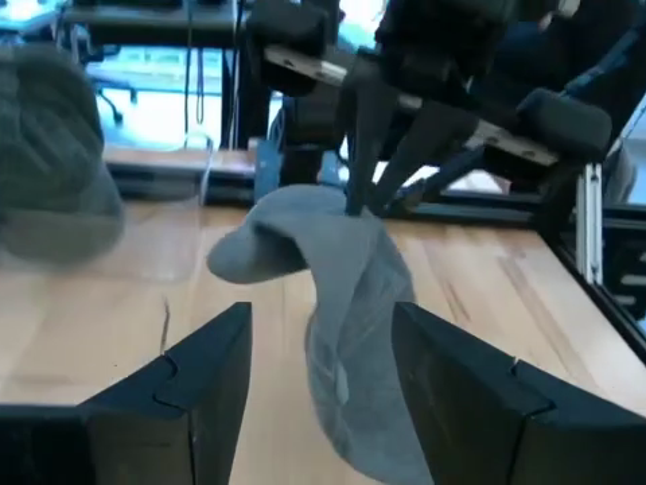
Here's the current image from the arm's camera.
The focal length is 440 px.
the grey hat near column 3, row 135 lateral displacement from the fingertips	left 9 inches
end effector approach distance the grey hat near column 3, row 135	11 inches
